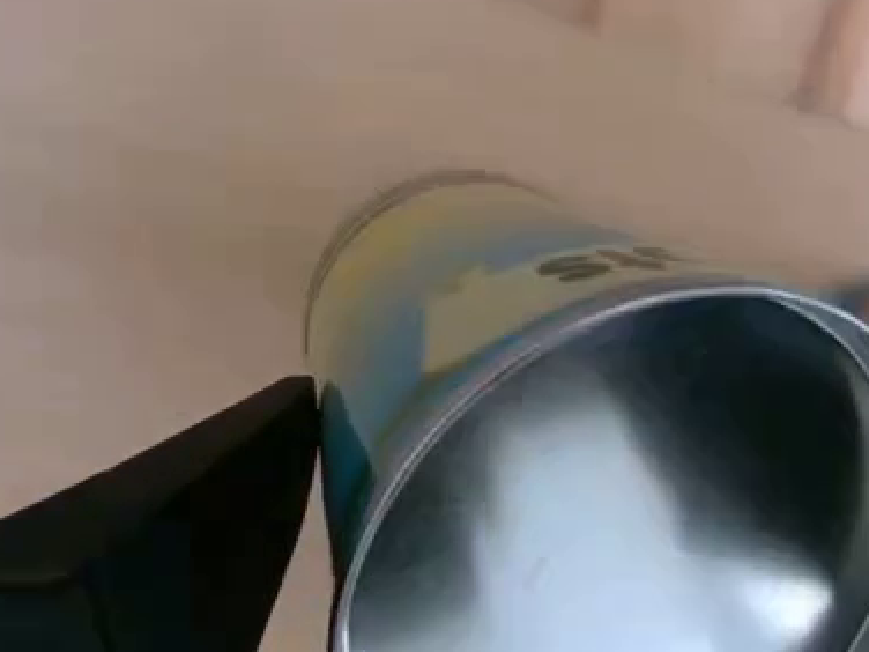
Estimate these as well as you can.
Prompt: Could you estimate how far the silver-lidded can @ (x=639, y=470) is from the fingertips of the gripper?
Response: About 2.3 cm.

